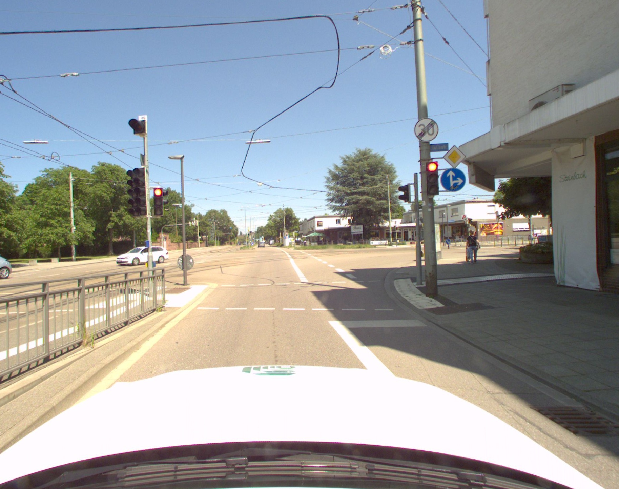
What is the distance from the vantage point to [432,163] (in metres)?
8.48

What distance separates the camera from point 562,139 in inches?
315

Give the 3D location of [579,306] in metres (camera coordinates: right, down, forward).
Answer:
(4.84, 1.12, 6.77)

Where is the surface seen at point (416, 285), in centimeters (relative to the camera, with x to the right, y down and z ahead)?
(320, 126, 1076)

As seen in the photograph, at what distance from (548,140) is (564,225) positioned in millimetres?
2041

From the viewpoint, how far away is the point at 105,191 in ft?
140

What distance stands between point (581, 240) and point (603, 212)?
27.5 inches

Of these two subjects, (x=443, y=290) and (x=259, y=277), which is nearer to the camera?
(x=443, y=290)

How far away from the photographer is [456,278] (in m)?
11.6

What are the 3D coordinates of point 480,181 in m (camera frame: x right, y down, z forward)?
(4.81, -1.79, 10.24)

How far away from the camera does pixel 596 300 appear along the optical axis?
23.1 ft

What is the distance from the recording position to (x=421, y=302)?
8184mm

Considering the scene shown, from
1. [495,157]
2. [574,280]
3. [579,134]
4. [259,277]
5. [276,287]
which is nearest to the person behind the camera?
[579,134]

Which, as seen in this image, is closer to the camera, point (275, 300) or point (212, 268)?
point (275, 300)

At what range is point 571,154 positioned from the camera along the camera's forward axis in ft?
27.2

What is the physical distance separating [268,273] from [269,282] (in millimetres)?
3672

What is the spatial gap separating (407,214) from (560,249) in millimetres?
74849

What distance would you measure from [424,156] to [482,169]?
2937mm

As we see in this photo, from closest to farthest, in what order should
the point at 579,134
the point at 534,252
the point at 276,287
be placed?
the point at 579,134 < the point at 276,287 < the point at 534,252

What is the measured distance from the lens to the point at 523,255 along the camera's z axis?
50.3 feet

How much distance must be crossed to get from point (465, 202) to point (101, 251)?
61814 millimetres

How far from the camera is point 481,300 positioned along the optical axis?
7.90m

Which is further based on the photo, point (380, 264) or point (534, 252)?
point (380, 264)
